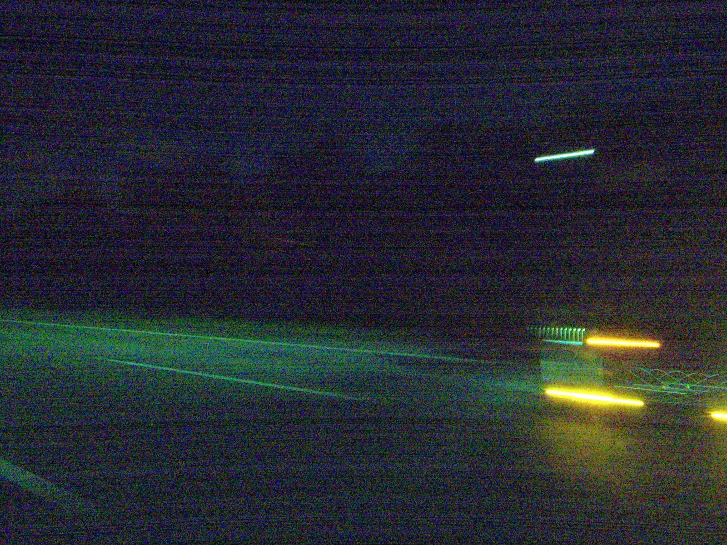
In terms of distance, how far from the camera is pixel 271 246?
26708 mm

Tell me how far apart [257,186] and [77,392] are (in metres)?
26.1

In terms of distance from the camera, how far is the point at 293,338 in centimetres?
1346

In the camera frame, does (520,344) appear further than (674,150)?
Yes

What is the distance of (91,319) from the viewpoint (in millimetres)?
21422

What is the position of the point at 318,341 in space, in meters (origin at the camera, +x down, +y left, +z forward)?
(1.88, 1.25, 12.59)

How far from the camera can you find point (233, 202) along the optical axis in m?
29.6

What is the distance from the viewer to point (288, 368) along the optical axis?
334 inches

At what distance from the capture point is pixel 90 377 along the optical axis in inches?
304

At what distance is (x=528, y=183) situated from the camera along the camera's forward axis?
17739 millimetres

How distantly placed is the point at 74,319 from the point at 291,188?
12934mm

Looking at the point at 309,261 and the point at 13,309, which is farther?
the point at 13,309

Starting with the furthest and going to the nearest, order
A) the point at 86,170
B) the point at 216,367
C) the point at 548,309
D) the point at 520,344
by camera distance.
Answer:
the point at 86,170
the point at 548,309
the point at 520,344
the point at 216,367

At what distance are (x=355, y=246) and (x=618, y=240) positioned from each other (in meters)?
19.9

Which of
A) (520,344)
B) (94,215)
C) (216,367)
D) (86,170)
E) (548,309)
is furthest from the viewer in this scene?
(86,170)

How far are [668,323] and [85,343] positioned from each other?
13.3 meters

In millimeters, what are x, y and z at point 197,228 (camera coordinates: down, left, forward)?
(-2958, 11546, 31715)

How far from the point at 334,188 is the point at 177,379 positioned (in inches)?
797

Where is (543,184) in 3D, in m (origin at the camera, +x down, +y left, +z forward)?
(-3.42, -7.28, 17.79)

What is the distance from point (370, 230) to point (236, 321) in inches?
292

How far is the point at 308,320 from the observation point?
15726mm

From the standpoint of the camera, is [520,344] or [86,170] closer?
[520,344]

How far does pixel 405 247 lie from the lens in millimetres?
19499
